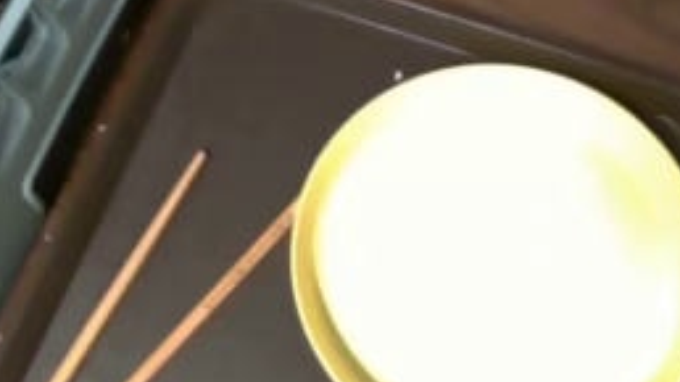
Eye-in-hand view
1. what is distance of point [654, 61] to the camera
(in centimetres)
44.2
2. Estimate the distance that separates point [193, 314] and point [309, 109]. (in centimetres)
11.9
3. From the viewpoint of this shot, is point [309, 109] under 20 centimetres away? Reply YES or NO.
NO
